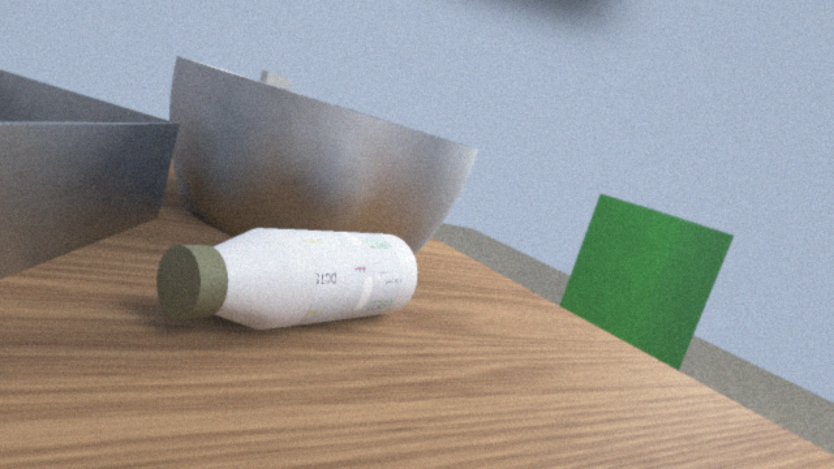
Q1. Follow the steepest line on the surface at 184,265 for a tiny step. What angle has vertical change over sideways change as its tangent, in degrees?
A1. 90 deg.

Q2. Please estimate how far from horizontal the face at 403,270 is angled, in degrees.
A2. 63 deg.

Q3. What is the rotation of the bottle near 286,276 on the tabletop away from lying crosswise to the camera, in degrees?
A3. 53 deg.

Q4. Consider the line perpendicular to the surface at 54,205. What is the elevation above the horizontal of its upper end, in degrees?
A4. 0 deg.

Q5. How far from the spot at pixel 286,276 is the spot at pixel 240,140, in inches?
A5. 6.2 in.

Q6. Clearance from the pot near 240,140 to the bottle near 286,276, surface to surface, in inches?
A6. 1.8 in.

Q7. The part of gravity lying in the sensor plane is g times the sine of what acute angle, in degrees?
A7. 80 deg.

